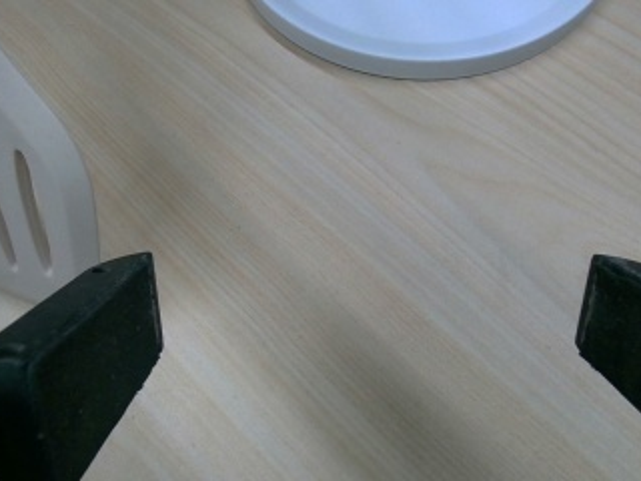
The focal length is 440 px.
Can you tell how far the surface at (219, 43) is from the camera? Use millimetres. 225 millimetres
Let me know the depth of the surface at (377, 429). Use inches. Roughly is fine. 6 inches
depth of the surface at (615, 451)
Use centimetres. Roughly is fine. 15 centimetres
